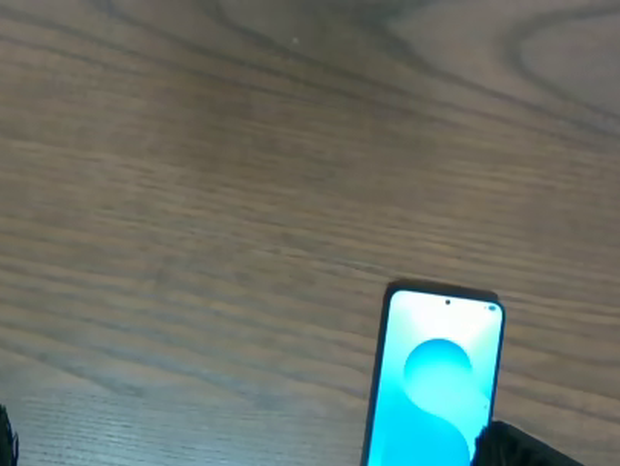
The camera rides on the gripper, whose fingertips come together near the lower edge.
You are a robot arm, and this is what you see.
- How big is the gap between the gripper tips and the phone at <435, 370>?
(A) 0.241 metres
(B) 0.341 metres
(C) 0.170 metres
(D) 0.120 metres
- A
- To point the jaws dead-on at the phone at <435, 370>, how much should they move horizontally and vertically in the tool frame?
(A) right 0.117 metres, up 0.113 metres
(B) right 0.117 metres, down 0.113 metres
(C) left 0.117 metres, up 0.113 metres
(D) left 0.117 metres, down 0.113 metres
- B
